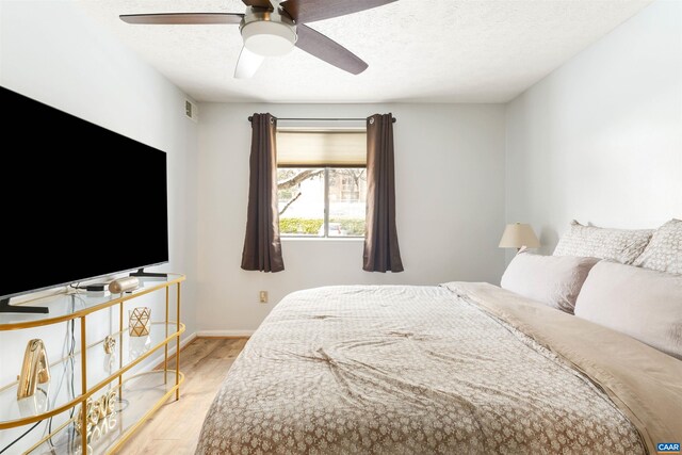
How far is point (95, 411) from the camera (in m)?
1.896
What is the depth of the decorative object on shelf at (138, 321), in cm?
227.5
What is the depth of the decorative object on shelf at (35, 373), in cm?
144.6
